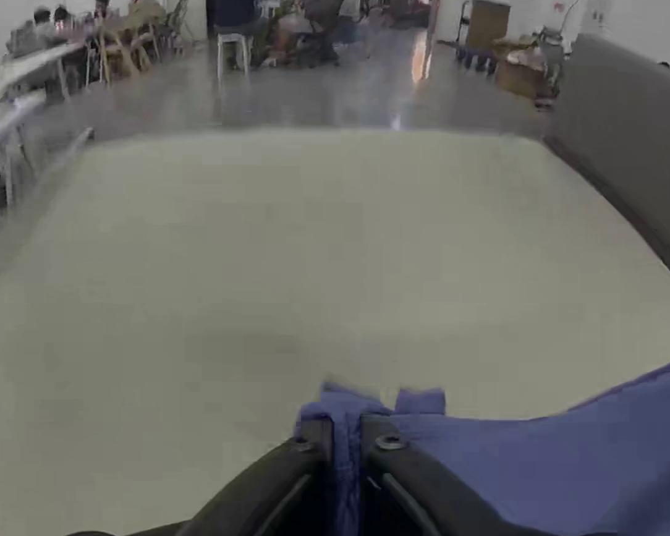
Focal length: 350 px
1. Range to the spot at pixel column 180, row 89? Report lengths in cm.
about 298.4 cm
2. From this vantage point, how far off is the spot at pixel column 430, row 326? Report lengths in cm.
about 58.7 cm
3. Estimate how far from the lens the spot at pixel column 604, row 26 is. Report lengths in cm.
about 453.4 cm
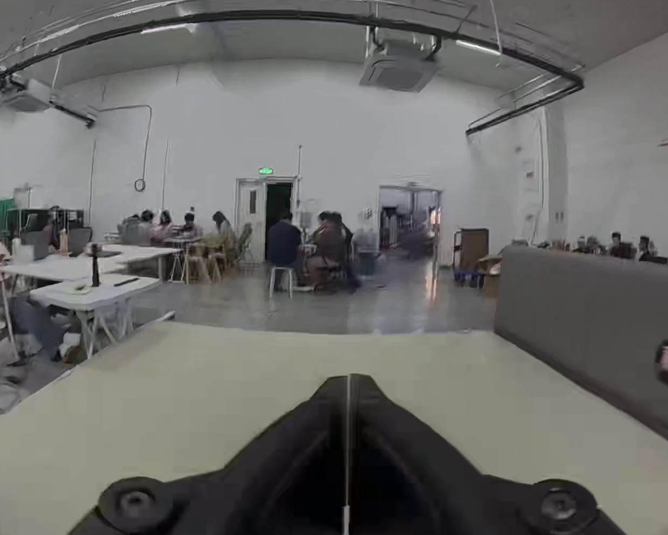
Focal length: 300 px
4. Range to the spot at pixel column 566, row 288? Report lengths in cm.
about 103.7 cm
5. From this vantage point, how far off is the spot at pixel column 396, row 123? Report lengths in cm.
about 698.2 cm
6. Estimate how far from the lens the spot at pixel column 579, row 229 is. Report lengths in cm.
about 592.5 cm
